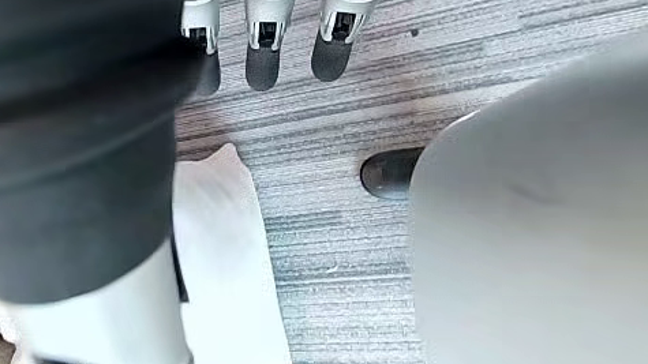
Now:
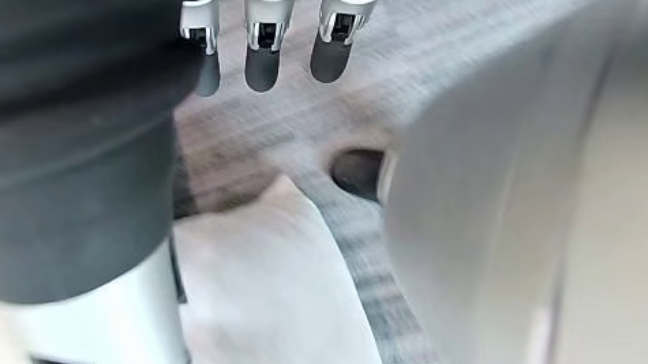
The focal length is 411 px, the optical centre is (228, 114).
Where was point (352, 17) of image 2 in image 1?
on the gripper
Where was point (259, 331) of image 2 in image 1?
hidden
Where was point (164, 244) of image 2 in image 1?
on the gripper
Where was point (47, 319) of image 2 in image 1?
on the gripper
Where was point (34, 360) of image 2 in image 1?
on the gripper
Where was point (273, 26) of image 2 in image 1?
on the gripper
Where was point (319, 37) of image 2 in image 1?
on the gripper
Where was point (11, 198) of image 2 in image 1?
on the gripper
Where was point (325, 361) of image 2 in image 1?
hidden
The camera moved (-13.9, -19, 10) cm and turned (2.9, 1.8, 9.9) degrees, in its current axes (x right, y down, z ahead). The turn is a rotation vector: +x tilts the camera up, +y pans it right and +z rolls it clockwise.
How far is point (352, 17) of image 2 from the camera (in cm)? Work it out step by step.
Same point in image 1: it moves with the camera, so can't triangulate
Depth by eye: about 14.9 cm
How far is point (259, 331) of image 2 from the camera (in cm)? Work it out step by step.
Same point in image 1: hidden, so can't triangulate
Depth by eye: about 31.4 cm
